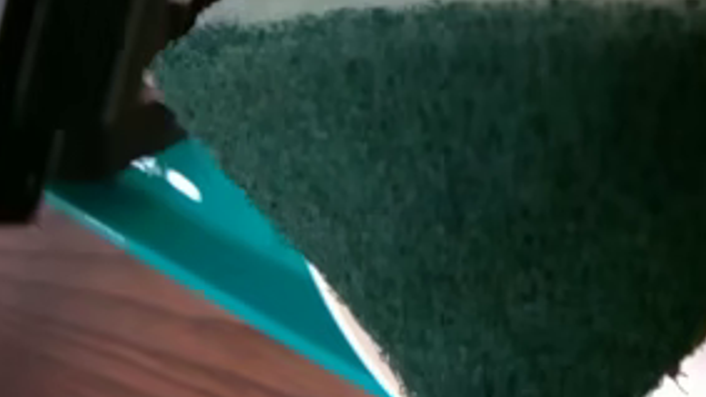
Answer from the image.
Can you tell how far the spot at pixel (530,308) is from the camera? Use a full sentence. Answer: In camera coordinates, the spot at pixel (530,308) has a depth of 2.6 in.
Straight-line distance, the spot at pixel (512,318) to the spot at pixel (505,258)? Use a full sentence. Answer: The straight-line distance between the spot at pixel (512,318) and the spot at pixel (505,258) is 0.2 in.
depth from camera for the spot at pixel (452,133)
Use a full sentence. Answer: Relative to the camera, the spot at pixel (452,133) sits at a depth of 2.4 in.
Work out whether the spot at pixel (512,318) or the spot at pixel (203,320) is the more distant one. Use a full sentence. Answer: Of the spot at pixel (512,318) and the spot at pixel (203,320), the one sitting further away is the spot at pixel (203,320).
